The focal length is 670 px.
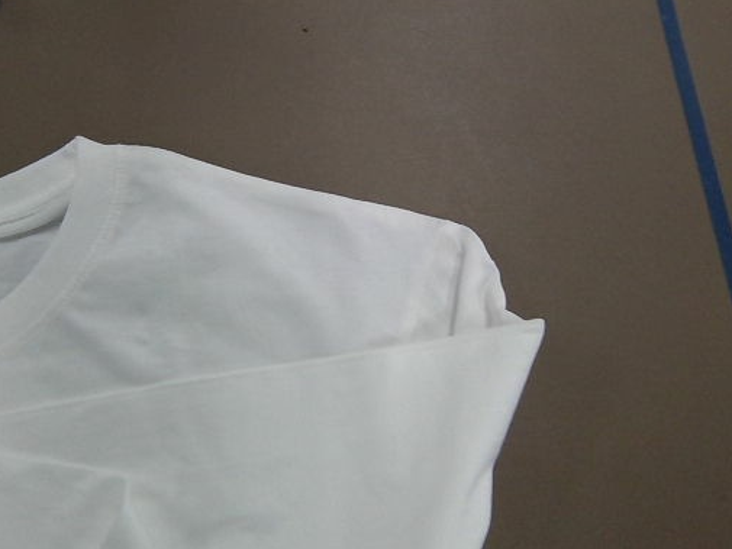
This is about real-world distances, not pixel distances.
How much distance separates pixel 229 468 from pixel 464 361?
0.12m

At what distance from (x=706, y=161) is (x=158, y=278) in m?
0.30

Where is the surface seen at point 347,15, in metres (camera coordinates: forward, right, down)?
(0.386, -0.011, -0.152)

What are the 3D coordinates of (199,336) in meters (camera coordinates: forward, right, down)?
(0.330, -0.082, 0.031)

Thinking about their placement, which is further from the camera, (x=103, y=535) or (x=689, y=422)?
(x=689, y=422)

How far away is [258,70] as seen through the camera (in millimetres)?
373

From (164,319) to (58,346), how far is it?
52 mm

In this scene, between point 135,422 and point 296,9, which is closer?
point 135,422

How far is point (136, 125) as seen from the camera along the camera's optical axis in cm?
36.0

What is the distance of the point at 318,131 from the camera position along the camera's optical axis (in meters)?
0.36

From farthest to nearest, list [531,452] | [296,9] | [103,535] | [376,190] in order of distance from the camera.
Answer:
[296,9], [376,190], [531,452], [103,535]

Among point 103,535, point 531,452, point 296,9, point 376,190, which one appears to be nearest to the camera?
point 103,535

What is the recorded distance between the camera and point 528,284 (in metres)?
0.35

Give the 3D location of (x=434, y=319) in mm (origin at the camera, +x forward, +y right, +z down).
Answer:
(338, 34, 22)

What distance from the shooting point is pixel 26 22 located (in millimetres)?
372

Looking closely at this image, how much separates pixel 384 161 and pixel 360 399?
0.13 metres

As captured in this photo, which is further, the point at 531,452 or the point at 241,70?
the point at 241,70

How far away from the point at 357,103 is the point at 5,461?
0.25 meters

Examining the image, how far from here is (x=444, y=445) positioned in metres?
0.30

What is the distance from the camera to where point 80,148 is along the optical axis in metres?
0.35

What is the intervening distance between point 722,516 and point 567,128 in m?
0.21

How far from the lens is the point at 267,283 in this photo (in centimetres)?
33.9

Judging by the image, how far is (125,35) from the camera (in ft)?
1.23
